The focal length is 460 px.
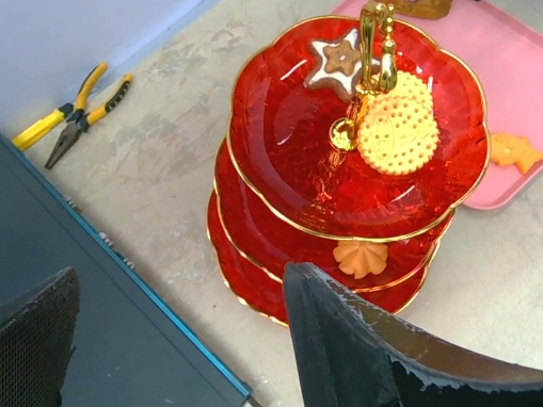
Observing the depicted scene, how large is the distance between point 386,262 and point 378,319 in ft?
0.962

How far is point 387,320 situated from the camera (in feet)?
0.327

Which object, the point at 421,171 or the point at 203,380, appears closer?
the point at 421,171

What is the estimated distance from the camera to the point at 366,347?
83 millimetres

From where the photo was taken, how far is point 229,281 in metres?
0.475

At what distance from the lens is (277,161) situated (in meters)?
0.288

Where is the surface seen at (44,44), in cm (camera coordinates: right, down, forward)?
(-27.6, -19.4, 52.1)

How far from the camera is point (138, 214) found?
53.6 centimetres

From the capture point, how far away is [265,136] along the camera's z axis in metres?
0.292

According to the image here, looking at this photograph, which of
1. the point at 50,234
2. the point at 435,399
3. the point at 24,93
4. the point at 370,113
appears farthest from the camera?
the point at 24,93

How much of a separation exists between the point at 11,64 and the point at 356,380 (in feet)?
1.872

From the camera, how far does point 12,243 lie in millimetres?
486

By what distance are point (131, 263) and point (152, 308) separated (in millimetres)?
72

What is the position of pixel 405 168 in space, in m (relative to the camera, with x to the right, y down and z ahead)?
(0.081, -0.021, 0.292)

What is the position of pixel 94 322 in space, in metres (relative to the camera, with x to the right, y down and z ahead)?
(-0.184, 0.124, 0.457)

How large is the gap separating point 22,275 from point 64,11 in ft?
1.023

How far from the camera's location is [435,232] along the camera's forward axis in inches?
14.45

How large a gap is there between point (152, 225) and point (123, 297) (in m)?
0.100

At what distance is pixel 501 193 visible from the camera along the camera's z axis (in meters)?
0.522

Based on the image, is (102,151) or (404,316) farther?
(102,151)

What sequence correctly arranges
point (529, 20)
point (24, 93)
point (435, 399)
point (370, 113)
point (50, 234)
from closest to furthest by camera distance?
point (435, 399), point (370, 113), point (50, 234), point (24, 93), point (529, 20)

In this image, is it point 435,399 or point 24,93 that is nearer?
point 435,399

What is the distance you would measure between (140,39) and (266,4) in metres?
0.179
